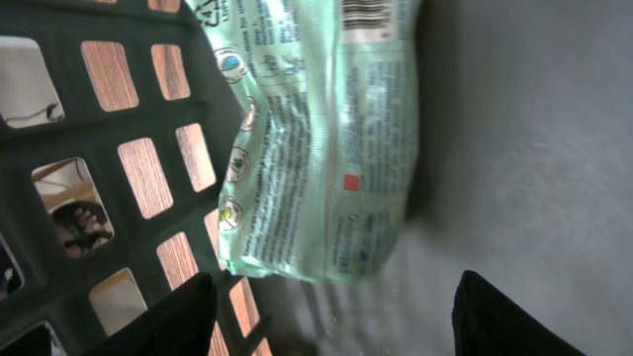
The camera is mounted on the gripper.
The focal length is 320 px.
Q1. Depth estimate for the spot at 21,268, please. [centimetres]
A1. 7.5 cm

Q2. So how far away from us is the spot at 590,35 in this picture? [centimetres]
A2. 9.2 cm

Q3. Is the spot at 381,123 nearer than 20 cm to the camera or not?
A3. yep

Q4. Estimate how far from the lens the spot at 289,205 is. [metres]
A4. 0.110 m

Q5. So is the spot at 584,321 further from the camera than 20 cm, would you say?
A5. nope

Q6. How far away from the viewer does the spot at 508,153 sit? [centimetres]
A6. 11.1 cm

